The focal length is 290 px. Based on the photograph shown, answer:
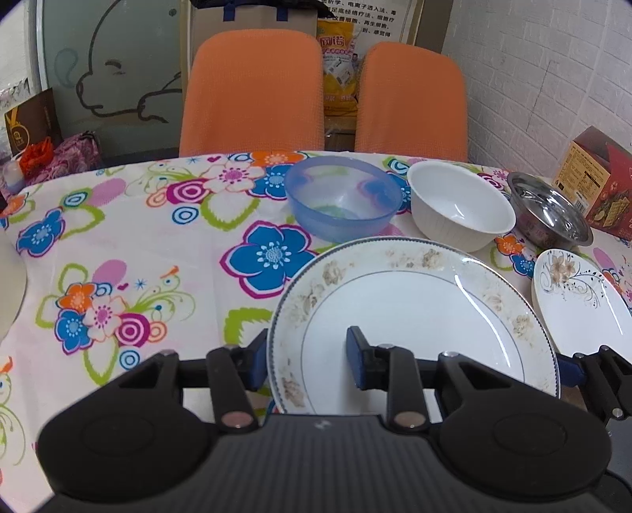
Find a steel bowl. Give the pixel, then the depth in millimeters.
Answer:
[549,211], 314 millimeters

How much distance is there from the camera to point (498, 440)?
1.85 inches

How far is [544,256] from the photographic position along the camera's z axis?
0.235 m

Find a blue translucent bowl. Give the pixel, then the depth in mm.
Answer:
(342, 197), 290 mm

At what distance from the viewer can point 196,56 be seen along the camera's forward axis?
0.560 metres

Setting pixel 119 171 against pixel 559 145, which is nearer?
pixel 119 171

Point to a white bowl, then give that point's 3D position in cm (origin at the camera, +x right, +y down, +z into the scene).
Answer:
(460, 205), at (15.0, -6.3, 30.0)

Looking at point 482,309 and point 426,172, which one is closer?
point 482,309

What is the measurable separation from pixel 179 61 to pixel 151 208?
109.3 cm

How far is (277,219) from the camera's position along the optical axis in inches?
10.33

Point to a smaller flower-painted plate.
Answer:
(581, 292)

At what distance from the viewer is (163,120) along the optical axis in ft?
3.504

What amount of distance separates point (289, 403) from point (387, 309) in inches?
3.55

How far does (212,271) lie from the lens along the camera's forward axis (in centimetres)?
21.4

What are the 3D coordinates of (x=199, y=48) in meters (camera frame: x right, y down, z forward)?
(-0.323, -0.548, 0.554)

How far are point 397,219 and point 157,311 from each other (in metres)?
0.230

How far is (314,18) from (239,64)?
397mm

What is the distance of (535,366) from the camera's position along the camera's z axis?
13.7 centimetres

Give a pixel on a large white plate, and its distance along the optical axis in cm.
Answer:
[415,316], 18.1 cm

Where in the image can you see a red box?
[600, 182]

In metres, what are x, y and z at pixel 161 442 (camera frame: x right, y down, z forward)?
(-0.035, 0.038, 0.047)

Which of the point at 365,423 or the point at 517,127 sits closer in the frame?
the point at 365,423

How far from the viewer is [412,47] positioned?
25.71 inches
